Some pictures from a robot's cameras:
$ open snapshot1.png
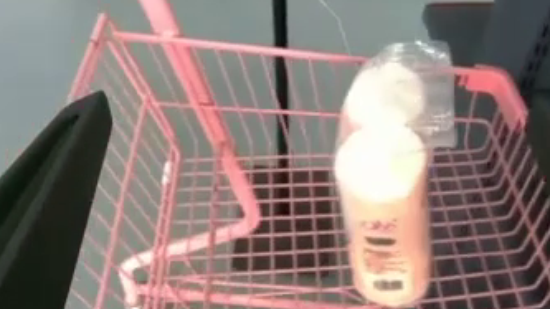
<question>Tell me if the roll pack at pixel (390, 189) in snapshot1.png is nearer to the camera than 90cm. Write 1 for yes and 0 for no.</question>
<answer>1</answer>
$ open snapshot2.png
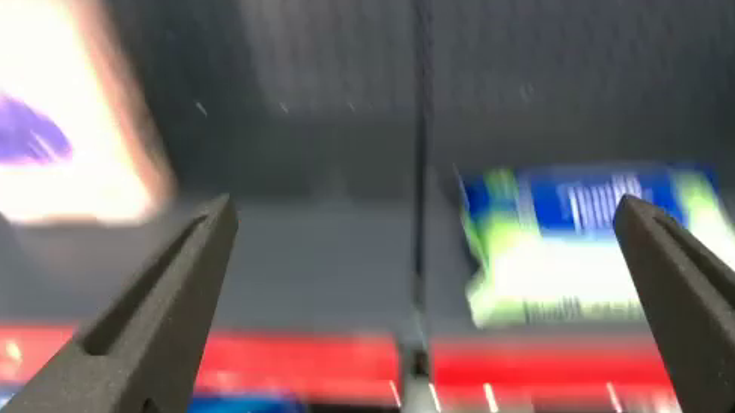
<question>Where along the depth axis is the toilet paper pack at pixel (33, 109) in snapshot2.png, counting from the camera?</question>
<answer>Roughly 38.5cm</answer>
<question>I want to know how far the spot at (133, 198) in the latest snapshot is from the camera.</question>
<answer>Roughly 44.2cm</answer>
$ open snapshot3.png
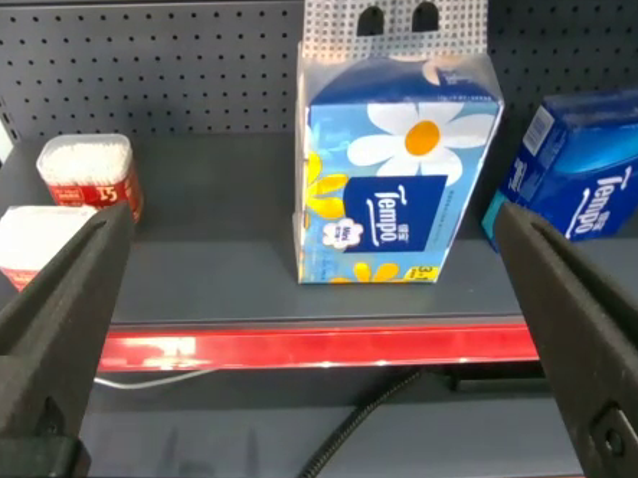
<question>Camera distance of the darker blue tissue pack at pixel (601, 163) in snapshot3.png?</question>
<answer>Roughly 43.6cm</answer>
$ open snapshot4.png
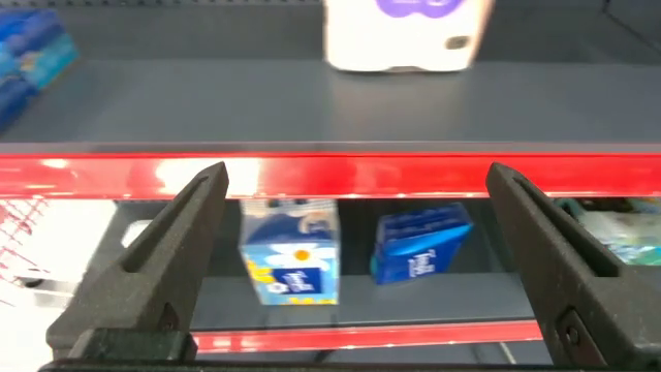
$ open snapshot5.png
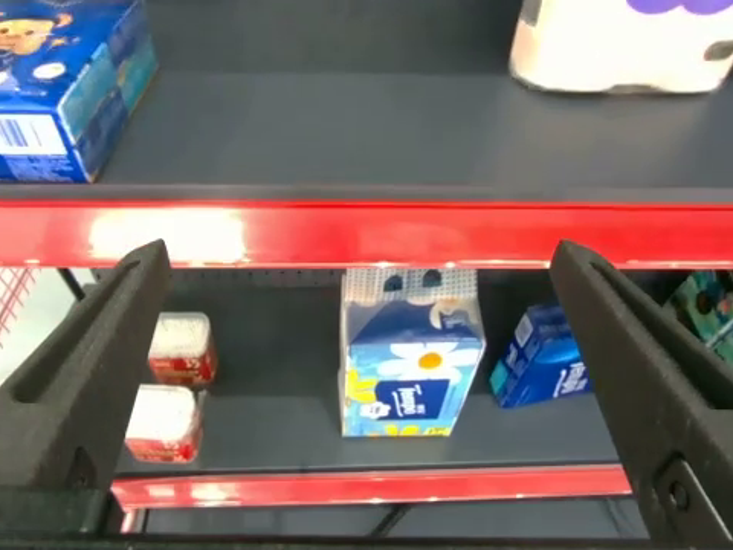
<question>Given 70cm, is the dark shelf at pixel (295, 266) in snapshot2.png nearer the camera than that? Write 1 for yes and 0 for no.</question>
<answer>1</answer>
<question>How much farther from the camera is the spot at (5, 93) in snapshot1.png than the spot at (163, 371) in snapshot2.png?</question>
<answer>154.8cm</answer>
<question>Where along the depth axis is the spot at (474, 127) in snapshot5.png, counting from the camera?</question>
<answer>Roughly 34.4cm</answer>
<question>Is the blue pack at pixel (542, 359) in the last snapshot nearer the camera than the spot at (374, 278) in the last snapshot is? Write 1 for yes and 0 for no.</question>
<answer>0</answer>
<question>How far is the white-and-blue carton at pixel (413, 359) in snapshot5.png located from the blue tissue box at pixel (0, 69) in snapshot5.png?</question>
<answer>Roughly 40.0cm</answer>
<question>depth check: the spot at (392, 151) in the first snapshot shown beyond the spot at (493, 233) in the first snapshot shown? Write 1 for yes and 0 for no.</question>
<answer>0</answer>
